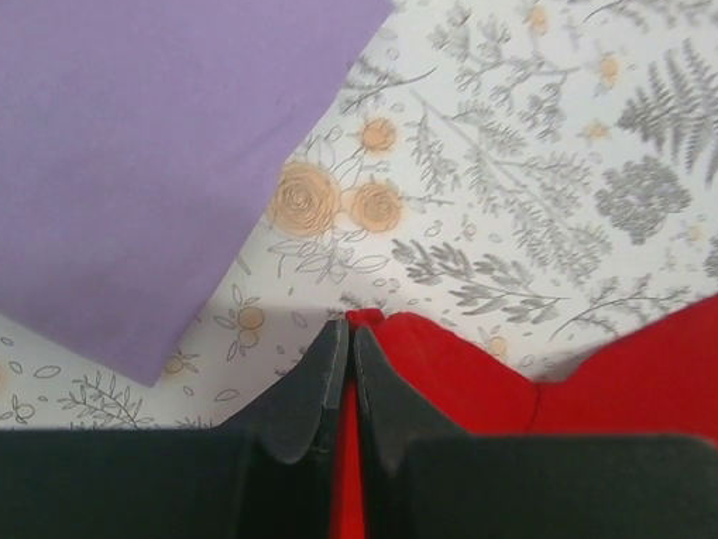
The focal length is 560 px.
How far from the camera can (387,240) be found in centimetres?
29.7

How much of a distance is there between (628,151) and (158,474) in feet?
1.242

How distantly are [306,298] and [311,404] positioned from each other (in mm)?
194

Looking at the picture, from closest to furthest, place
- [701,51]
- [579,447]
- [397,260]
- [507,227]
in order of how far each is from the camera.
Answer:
[579,447] → [397,260] → [507,227] → [701,51]

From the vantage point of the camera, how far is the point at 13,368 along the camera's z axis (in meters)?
0.240

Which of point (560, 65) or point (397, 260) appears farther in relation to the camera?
point (560, 65)

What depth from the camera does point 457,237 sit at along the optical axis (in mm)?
310

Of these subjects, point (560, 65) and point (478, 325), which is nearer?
point (478, 325)

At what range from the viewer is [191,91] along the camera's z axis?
0.252 metres

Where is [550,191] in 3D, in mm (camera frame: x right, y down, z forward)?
(115, -47, 331)

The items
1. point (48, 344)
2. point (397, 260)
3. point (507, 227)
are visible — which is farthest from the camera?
point (507, 227)

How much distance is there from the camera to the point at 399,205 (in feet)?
0.988

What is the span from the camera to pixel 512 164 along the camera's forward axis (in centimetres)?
32.4

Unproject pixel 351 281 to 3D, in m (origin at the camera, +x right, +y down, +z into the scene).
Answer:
(-0.004, 0.006, 0.290)

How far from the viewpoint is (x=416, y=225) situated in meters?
0.303

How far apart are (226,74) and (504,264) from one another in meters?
0.181

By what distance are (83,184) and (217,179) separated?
0.057 m

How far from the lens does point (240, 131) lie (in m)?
0.256

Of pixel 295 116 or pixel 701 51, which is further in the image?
pixel 701 51

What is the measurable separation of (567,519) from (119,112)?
257 mm

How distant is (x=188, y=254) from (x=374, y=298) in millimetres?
99

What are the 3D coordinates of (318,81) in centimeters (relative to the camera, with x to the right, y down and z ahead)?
(-2.0, -9.2, 27.1)

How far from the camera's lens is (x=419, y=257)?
302 millimetres
